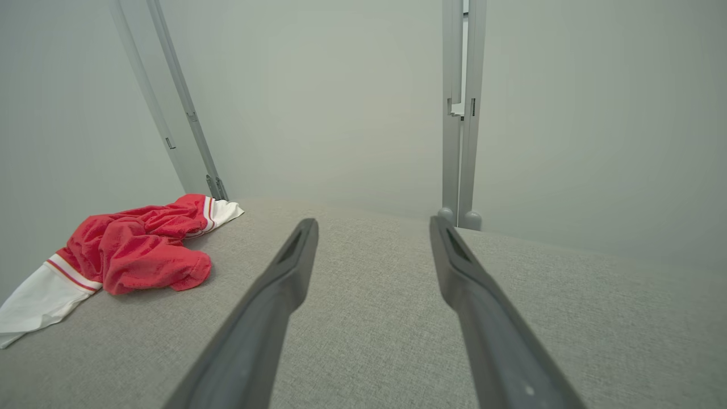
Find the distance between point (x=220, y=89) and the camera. 97.6 cm.
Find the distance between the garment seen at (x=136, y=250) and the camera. 33.3 cm.
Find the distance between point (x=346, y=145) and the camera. 79.4 cm.
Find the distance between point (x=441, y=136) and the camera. 64.5 cm.
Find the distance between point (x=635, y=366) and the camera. 19.6 cm.
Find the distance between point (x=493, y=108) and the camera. 56.3 cm.
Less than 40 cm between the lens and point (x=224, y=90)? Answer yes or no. No.
